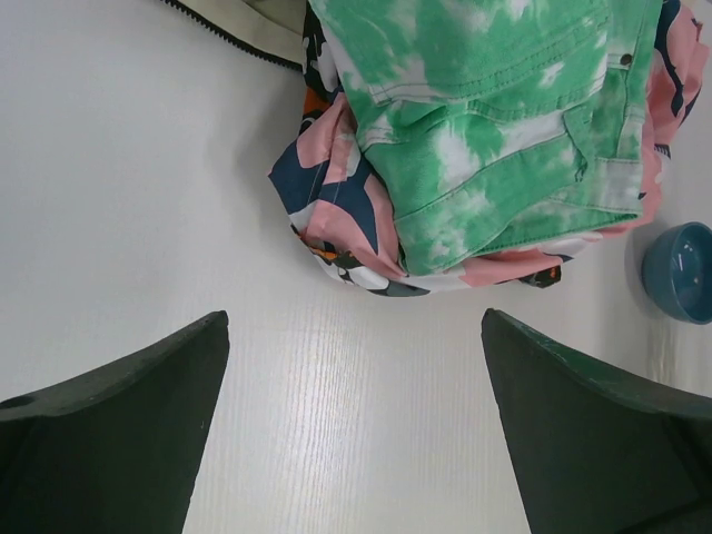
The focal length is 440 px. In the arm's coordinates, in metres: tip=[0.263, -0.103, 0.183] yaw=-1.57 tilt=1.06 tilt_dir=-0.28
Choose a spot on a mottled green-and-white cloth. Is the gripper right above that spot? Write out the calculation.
Mottled green-and-white cloth: pixel (478, 145)
Where the gripper would land: (252, 327)
Gap right in the picture ≈ 0.108 m
Gap up in the picture ≈ 0.107 m
Picture right, in the arm's axes = (cos(yaw), sin(yaw)) = (cos(-1.57), sin(-1.57)) = (0.001, -1.000)
Picture up, in the arm's axes = (-sin(yaw), cos(yaw)) = (1.000, 0.001)
Move = gap right × picture right + gap up × picture up = 0.108 × (0.001, -1.000) + 0.107 × (1.000, 0.001) = (0.107, -0.108) m
Target = tip + move = (0.263, -0.103) + (0.107, -0.108) = (0.370, -0.211) m
Length of the move = √(0.107² + (-0.108)²) = 0.152 m
Lined up (within 0.02 m)? 0.152 ≥ 0.02, so no
